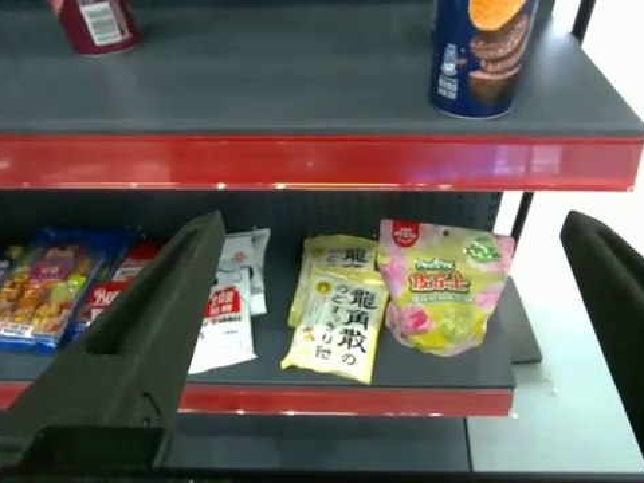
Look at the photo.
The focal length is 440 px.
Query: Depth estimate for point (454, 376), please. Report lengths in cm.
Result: About 62.8 centimeters.
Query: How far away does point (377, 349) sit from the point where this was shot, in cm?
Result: About 66.5 centimeters.
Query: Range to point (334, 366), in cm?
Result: About 63.4 centimeters.
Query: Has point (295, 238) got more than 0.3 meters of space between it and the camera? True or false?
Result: True.
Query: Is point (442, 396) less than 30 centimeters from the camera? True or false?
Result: False.
